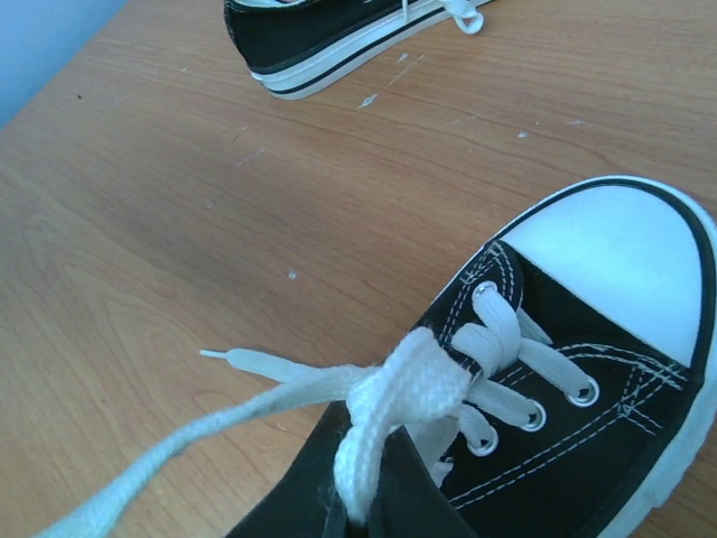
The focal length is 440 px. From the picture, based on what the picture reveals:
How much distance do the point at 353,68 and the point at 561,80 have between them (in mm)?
132

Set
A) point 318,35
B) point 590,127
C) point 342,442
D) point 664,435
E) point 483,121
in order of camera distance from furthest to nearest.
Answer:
point 318,35 → point 483,121 → point 590,127 → point 664,435 → point 342,442

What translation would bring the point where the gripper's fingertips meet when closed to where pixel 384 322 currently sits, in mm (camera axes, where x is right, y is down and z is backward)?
(11, -9, -105)

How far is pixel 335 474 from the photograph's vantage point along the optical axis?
0.07m

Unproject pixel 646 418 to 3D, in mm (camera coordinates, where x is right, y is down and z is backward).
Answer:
(81, 42, -122)

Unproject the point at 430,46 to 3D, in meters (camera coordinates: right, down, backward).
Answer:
(0.045, -0.140, -0.276)

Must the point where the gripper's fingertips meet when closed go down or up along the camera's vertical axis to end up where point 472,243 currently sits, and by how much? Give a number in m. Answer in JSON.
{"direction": "up", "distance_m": 0.045}

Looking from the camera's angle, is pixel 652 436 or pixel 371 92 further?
pixel 371 92

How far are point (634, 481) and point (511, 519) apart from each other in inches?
1.39

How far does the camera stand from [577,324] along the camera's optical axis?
0.13 meters

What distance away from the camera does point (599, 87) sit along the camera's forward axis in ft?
0.71

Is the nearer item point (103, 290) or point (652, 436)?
point (652, 436)

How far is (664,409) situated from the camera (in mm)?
121

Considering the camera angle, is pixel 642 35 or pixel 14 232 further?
pixel 14 232

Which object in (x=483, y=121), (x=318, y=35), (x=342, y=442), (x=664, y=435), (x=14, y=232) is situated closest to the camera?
(x=342, y=442)

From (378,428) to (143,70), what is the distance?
453mm

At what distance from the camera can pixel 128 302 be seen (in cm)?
27.1

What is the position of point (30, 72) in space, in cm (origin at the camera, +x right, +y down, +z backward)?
(-39.1, -23.3, -51.7)

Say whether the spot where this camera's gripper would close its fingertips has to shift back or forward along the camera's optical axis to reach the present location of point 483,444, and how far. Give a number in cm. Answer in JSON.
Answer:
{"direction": "forward", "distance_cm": 3.3}

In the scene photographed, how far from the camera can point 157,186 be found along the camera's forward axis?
0.32 meters

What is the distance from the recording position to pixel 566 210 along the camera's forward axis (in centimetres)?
15.2

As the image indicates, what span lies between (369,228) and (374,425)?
0.16 meters

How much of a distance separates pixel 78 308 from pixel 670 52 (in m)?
0.37

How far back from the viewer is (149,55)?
16.69 inches

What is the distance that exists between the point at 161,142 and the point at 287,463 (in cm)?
26.9

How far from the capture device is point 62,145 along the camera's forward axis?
0.40 metres

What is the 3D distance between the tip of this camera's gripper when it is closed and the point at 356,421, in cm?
2.0
